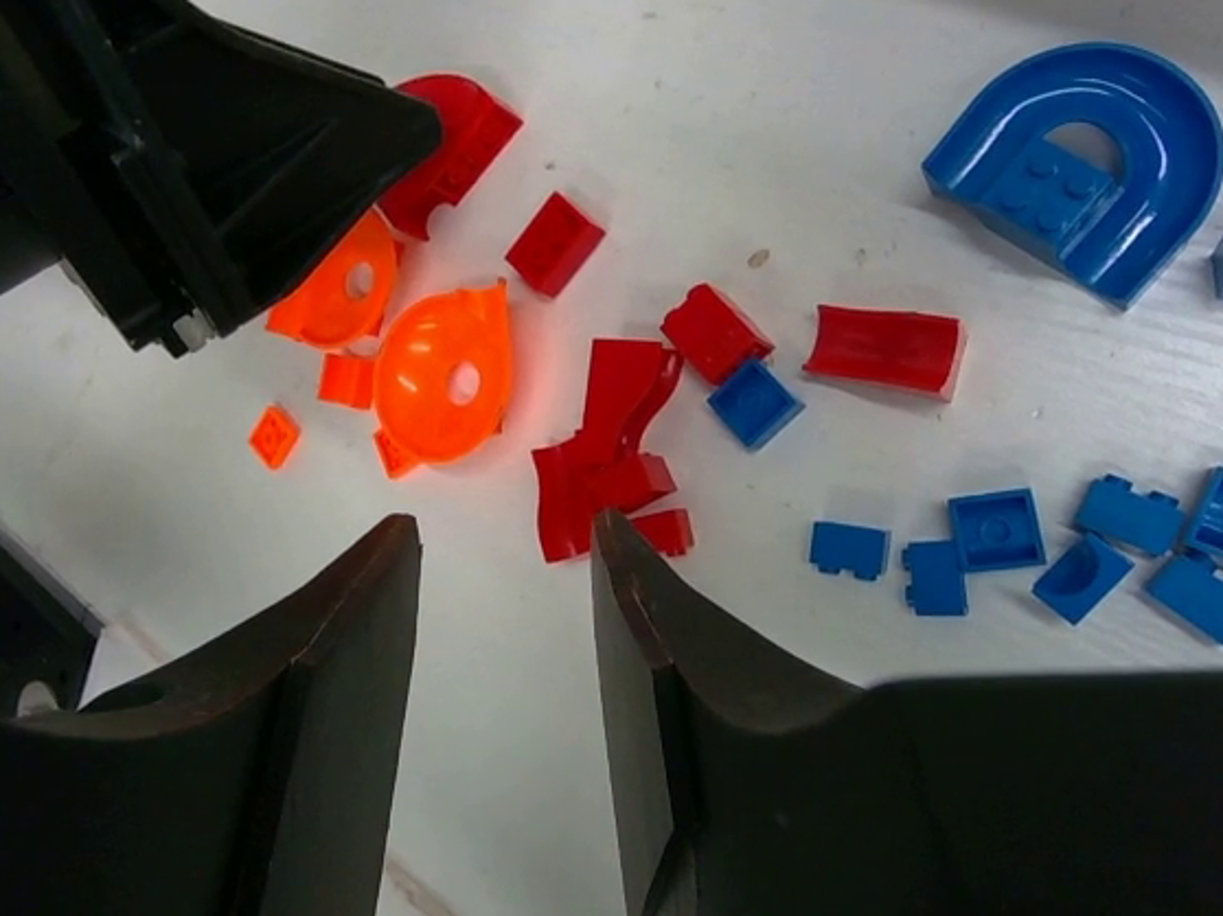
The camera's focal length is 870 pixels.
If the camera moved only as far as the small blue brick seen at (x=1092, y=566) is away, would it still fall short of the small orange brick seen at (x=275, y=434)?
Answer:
Yes.
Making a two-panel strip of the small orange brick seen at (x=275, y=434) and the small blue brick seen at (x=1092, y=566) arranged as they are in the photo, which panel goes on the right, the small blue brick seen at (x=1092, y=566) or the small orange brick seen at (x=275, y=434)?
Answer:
The small blue brick.
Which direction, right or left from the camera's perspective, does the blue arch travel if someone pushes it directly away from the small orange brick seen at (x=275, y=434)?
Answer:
Right.
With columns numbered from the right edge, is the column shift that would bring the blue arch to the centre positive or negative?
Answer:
Positive.
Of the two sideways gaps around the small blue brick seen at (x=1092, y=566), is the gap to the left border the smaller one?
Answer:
No.
